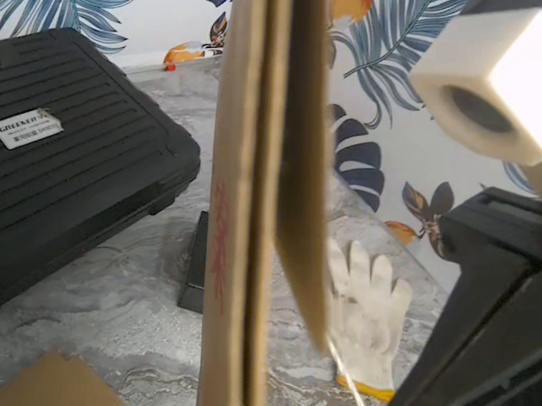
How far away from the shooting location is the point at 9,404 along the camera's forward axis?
399 millimetres

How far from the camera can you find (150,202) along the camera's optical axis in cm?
54.3

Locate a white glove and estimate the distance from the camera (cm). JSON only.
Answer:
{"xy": [366, 302], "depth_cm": 63.2}

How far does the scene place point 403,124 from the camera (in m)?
0.765

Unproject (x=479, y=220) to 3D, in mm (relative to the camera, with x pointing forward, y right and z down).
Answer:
(179, 75, 6)

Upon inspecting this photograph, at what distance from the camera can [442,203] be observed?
0.753m

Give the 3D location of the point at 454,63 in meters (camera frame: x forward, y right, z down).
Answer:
(0.111, 0.041, -0.030)

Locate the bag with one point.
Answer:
(256, 124)

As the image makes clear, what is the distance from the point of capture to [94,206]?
18.61 inches

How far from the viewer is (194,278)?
1.679 ft

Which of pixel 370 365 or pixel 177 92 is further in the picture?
pixel 177 92

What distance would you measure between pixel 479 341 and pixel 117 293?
428mm

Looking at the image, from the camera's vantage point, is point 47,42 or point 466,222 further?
point 47,42

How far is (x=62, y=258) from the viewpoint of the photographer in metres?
0.464

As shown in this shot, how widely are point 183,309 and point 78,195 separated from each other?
16.0 centimetres

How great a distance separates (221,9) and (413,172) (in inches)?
16.52

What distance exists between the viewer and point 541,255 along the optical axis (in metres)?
0.153

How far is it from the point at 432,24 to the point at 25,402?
65.8 centimetres

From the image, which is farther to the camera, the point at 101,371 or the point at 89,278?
the point at 89,278
